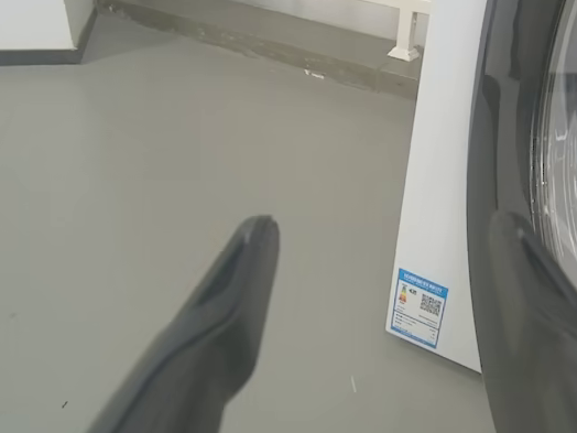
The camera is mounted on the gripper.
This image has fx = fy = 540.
I'm wondering how far the spot at pixel (422, 264) is from the spot at pixel (452, 285). Measure in cm.

4.2

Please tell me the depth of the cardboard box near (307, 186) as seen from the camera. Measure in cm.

Not in view.

